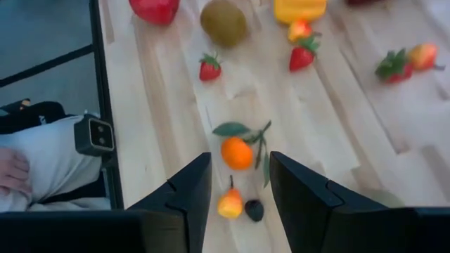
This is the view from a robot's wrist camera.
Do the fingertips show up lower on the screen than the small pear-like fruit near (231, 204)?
no
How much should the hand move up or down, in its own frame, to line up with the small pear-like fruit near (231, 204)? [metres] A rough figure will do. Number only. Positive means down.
0.13
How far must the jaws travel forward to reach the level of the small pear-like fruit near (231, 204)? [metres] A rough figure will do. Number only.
0.13
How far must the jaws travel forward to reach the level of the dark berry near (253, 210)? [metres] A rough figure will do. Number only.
0.12
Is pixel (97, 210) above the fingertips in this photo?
no
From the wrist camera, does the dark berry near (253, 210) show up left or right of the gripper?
right
